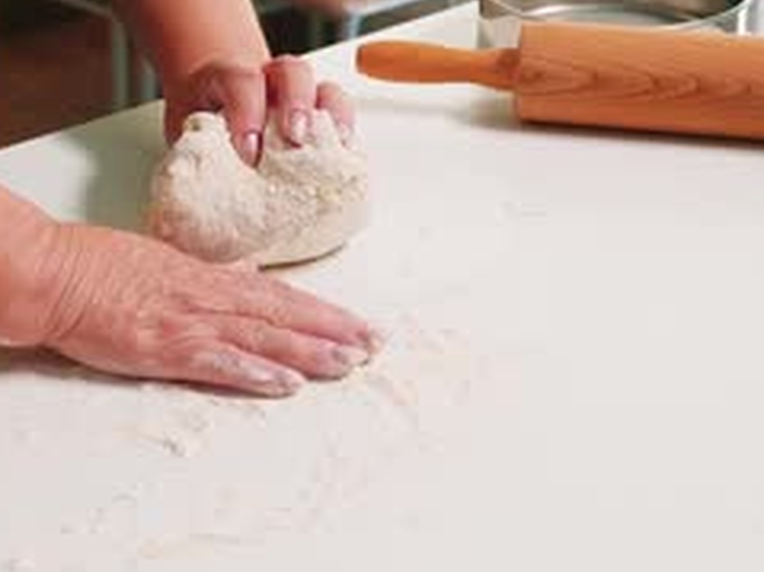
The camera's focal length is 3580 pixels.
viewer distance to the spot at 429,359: 6 feet
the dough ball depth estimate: 7 feet
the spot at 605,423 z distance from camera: 6 feet
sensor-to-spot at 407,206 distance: 7 feet
